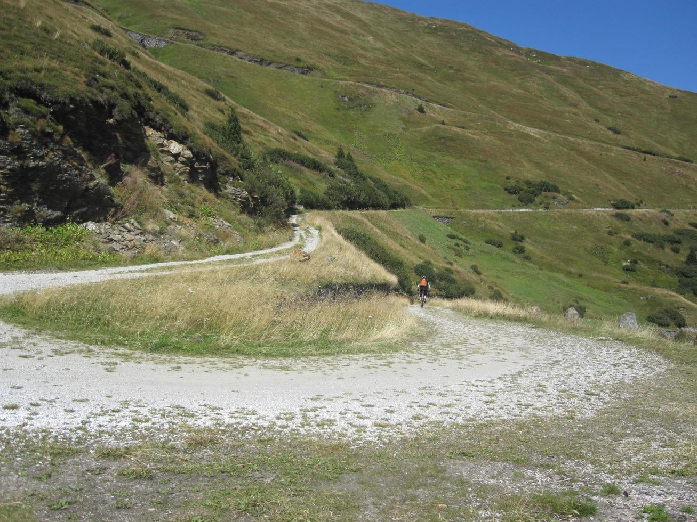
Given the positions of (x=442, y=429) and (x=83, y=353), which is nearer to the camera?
(x=442, y=429)

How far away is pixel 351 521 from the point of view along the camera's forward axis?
438 centimetres

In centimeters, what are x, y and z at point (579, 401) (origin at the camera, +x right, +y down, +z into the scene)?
(428, 260, 902)

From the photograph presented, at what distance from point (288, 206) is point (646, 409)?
3265cm

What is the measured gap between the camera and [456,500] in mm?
4859

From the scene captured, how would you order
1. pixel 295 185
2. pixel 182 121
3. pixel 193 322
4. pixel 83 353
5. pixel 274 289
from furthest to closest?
1. pixel 295 185
2. pixel 182 121
3. pixel 274 289
4. pixel 193 322
5. pixel 83 353

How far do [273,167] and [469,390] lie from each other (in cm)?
3506

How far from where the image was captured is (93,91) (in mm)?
19516

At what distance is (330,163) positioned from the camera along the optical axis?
203ft

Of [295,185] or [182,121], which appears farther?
[295,185]

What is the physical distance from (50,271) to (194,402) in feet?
31.2

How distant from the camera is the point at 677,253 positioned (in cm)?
6612

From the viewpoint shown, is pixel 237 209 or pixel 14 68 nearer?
pixel 14 68

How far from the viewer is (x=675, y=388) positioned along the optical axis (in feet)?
34.1

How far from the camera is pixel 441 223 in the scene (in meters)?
59.7

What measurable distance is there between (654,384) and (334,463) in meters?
8.77

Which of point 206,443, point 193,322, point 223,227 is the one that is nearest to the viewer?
point 206,443

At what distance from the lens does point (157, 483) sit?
186 inches

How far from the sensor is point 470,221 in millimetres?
63344

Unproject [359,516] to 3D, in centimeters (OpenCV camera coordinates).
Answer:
(10, 235, 448)

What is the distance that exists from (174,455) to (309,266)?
1363 centimetres

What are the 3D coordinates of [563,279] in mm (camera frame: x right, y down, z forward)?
(21933, 1932, 49781)

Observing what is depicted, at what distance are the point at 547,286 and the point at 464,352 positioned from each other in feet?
114
